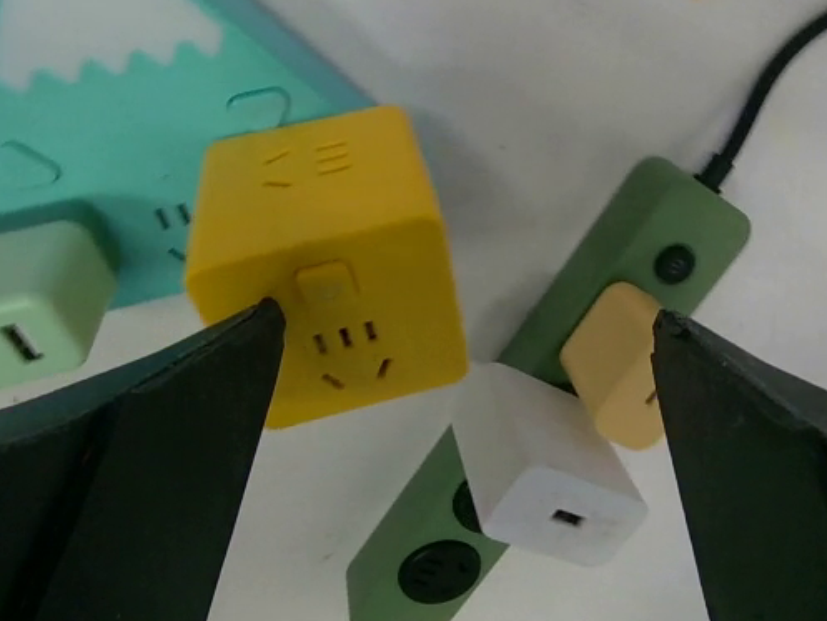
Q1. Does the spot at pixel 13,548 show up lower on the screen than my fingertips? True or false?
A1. True

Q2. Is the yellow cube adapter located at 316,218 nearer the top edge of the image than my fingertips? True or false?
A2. True

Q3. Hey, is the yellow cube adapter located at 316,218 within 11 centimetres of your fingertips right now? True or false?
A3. True

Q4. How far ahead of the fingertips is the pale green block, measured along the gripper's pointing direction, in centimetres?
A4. About 1.2 centimetres

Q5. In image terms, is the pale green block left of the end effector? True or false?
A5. True

